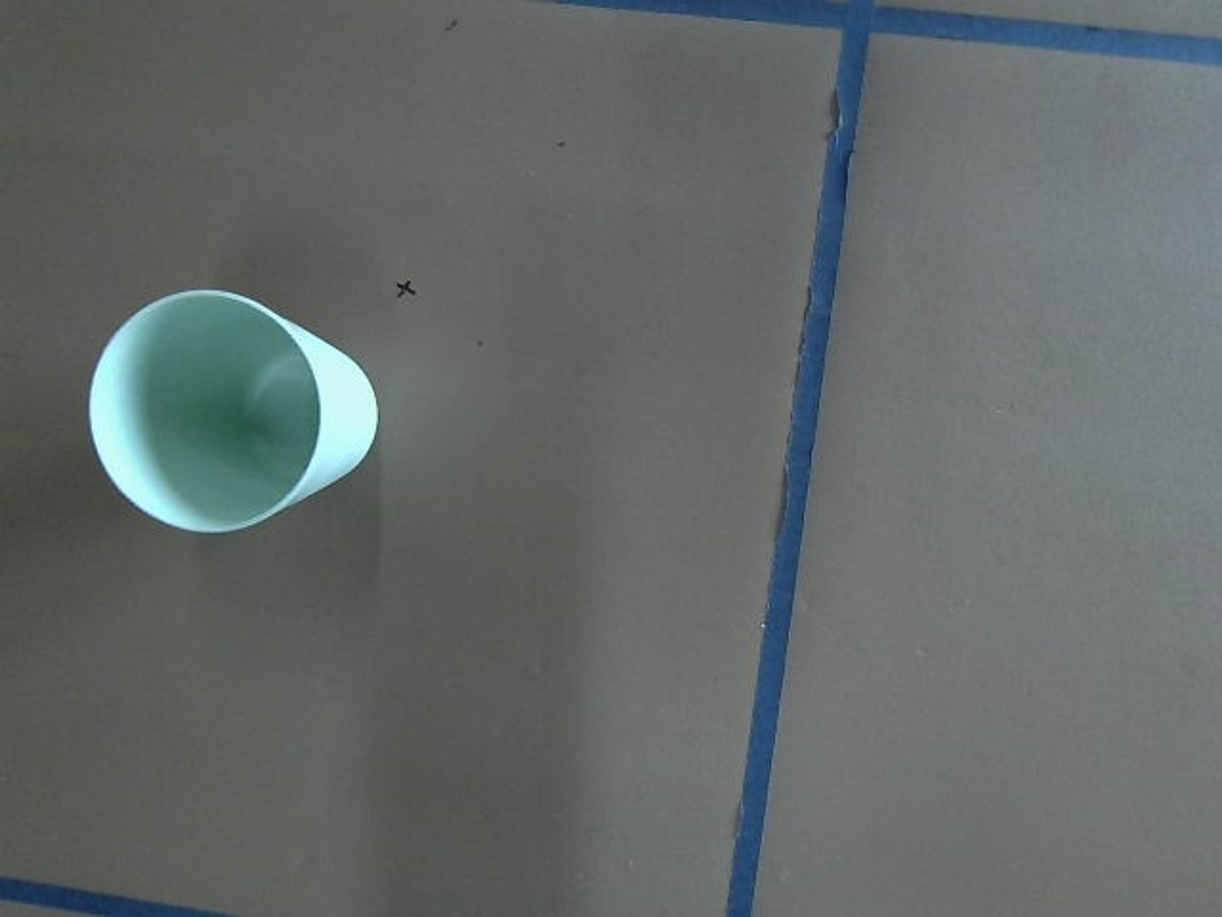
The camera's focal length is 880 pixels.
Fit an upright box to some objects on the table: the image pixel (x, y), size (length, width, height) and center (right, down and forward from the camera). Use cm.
light green cup: [212, 411]; [7.5, 7.3, 7.9]; [-12.7, -1.6, 32.0] cm

